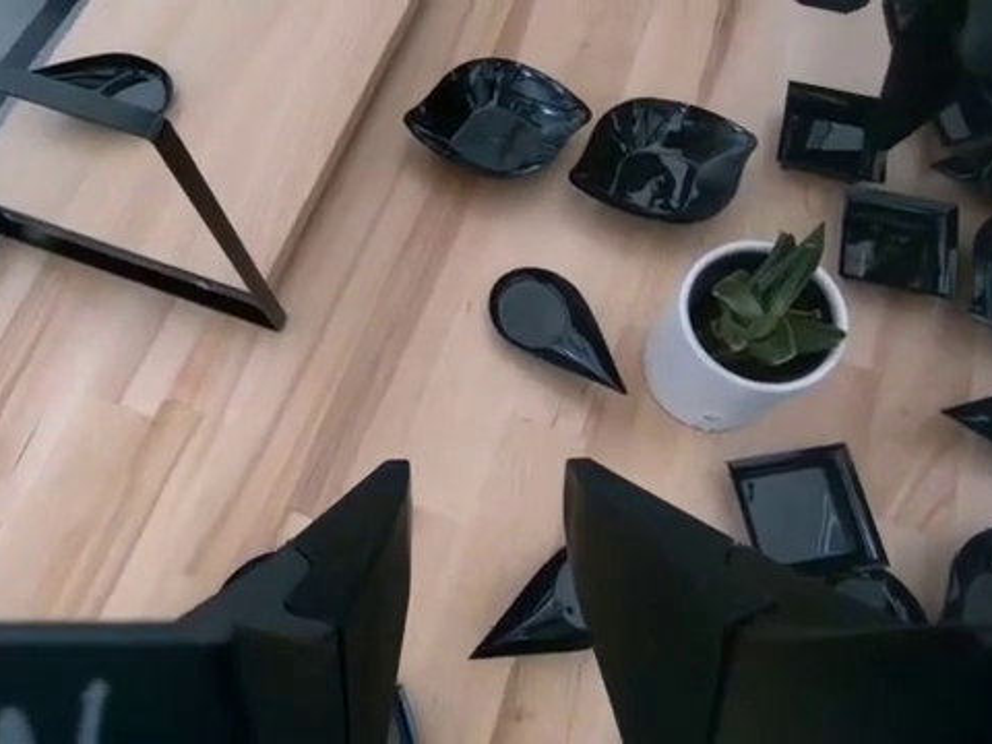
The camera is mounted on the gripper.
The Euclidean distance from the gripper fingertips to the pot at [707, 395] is 245 millimeters.
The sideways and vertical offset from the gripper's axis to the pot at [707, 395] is 122 millimeters right and 62 millimeters down.
